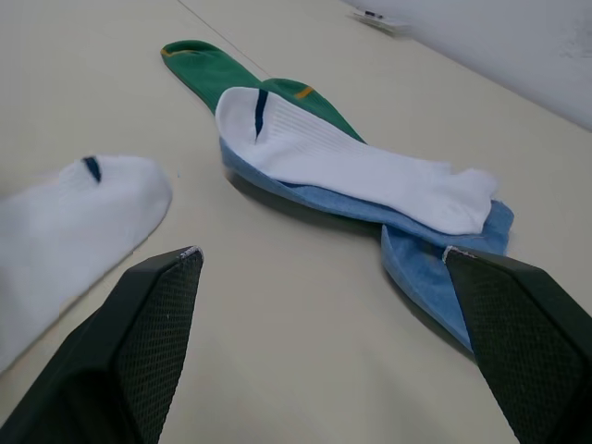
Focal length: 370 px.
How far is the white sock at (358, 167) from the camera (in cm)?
27.0
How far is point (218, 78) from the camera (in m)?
0.373
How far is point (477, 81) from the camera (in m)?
0.581
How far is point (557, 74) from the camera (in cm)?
54.0
